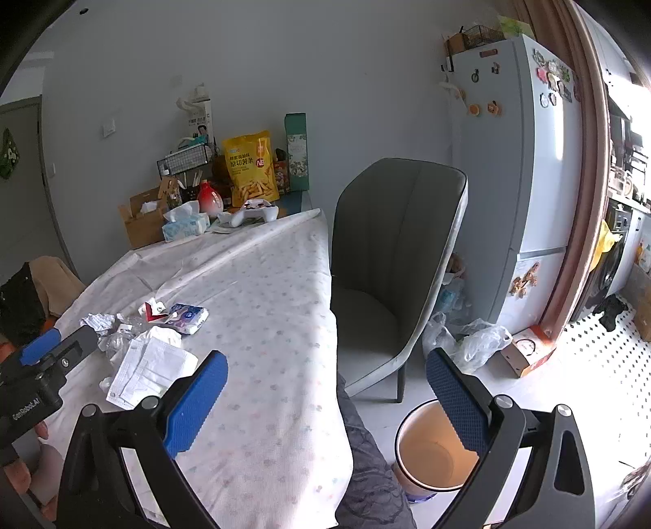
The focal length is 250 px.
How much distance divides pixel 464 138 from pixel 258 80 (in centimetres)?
96.0

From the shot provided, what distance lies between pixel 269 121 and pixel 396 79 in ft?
2.058

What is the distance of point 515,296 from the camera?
0.853 m

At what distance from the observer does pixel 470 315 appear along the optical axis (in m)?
1.067

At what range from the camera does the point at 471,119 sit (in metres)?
0.775

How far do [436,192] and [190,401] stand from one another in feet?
2.112

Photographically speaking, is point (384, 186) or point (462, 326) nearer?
point (384, 186)

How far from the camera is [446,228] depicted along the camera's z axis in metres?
0.491

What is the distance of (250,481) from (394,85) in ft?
4.376

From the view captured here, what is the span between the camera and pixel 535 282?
0.831 m

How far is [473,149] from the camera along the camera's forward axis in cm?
84.1

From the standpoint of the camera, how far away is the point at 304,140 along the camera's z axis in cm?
94.0

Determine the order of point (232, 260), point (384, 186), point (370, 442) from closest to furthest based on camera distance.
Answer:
point (370, 442), point (232, 260), point (384, 186)

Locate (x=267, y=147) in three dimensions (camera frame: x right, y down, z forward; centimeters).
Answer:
(-21.8, -49.2, 83.0)

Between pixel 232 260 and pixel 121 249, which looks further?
pixel 121 249

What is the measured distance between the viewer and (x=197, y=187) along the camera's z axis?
0.909 meters

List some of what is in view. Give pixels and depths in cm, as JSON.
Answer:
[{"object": "fridge", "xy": [521, 155], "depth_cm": 59.5}, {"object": "mask", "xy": [151, 370], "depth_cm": 22.7}, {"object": "grey chair", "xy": [391, 261], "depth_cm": 74.5}, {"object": "round bin", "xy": [435, 448], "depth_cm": 57.4}]

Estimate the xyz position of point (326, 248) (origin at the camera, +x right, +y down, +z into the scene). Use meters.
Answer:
(0.002, -0.069, 0.559)
